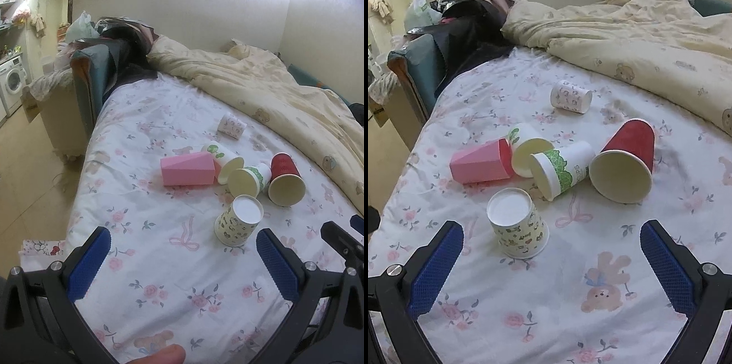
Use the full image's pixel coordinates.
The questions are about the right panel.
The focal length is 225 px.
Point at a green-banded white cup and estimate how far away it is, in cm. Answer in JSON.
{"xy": [563, 168], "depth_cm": 29.5}
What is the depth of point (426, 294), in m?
0.07
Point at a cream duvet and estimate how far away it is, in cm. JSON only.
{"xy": [706, 48], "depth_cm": 49.9}
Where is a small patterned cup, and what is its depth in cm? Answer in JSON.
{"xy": [571, 96], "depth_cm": 45.4}
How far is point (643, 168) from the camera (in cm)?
25.6
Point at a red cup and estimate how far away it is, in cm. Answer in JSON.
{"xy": [624, 161], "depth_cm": 26.7}
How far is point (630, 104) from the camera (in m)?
0.45
